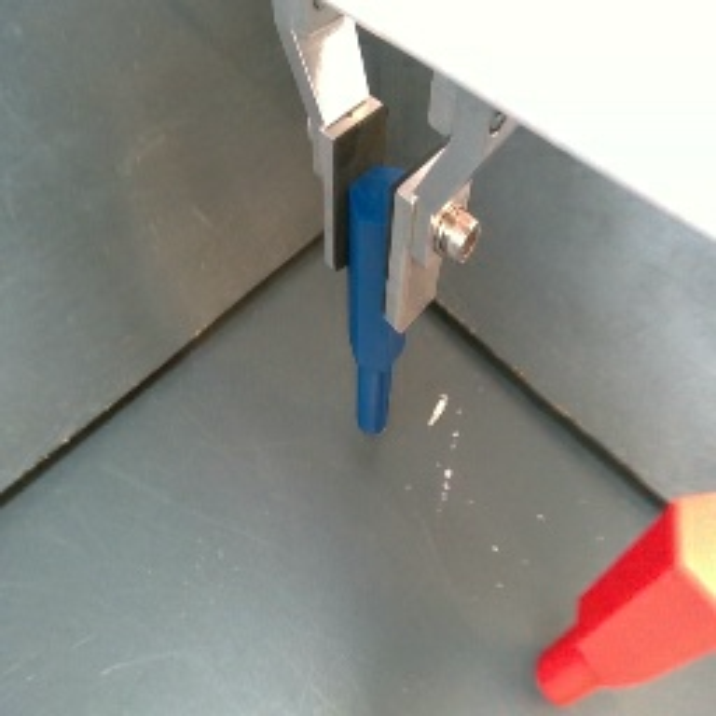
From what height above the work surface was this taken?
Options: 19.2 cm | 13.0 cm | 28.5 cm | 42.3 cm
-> 19.2 cm
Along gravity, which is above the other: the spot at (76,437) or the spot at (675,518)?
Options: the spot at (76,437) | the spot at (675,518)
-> the spot at (675,518)
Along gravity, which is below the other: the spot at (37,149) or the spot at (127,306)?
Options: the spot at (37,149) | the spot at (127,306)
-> the spot at (127,306)
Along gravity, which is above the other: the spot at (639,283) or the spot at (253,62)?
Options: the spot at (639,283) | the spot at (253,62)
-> the spot at (253,62)
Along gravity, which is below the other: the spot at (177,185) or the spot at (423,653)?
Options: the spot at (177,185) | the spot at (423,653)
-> the spot at (423,653)
